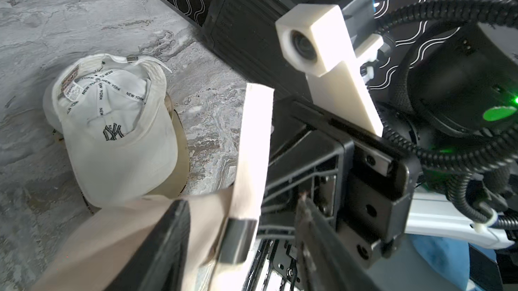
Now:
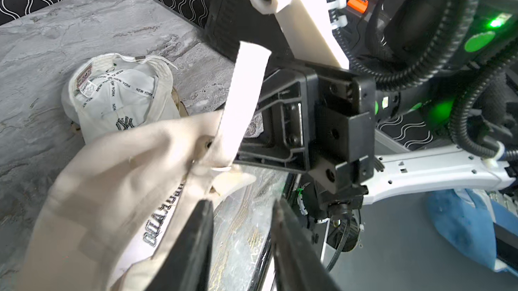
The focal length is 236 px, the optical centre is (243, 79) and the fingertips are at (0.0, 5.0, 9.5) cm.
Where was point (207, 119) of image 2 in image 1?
[231, 198]
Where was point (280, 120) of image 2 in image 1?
[309, 188]
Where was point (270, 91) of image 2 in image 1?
[307, 163]
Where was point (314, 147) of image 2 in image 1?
[341, 216]
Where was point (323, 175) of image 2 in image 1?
[354, 249]
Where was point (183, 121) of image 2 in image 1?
[209, 202]
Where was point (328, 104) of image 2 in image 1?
[361, 174]
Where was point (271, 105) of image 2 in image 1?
[306, 178]
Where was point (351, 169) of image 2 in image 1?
[382, 244]
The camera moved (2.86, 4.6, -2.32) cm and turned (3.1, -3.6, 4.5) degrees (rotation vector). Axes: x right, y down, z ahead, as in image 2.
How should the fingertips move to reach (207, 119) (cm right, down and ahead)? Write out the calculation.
Same point in image 1: (231, 198)
Lens distortion: small
With the camera's turn undone = (231, 198) rotated by (-3.1, 3.6, -4.5) degrees = (256, 214)
Parallax in y = 214 - 119 = 95 px
Pixels from centre = 214 - 79 = 135 px
Depth = (focal length * move down - pixels from centre * move ahead) / parallax = (236 * 4.6 - 135 * (-2.32)) / 95 = (1085.6 - (-313.2)) / 95 = 1398.8 / 95 = 14.7 cm
Right of the camera ~ -2.2 cm
Down from the camera ~ 2.3 cm
Offset = (right, down, depth) - fingertips = (-2.2, 2.3, 14.7) - (0.0, 5.0, 9.5) = (-2.2, -2.7, 5.2) cm
If I closed now, would that point be between the fingertips? no
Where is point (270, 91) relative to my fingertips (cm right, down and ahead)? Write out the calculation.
Same point in image 1: (307, 163)
Lens distortion: small
With the camera's turn undone = (307, 163) rotated by (-3.1, 3.6, -4.5) degrees = (332, 173)
Parallax in y = 173 - 91 = 82 px
Pixels from centre = 173 - 79 = 94 px
Depth = (focal length * move down - pixels from centre * move ahead) / parallax = (236 * 4.6 - 94 * (-2.32)) / 82 = (1085.6 - (-218.08)) / 82 = 1303.68 / 82 = 15.9 cm
Right of the camera = (x - centre x) * depth / focal length = (270 - 243) * 15.9 / 236 = 1.8 cm
Down from the camera = (y - centre y) * depth / focal length = (91 - 79) * 15.9 / 236 = 0.8 cm
Offset = (right, down, depth) - fingertips = (1.8, 0.8, 15.9) - (0.0, 5.0, 9.5) = (1.8, -4.2, 6.4) cm
If I closed now, would that point be between the fingertips? no
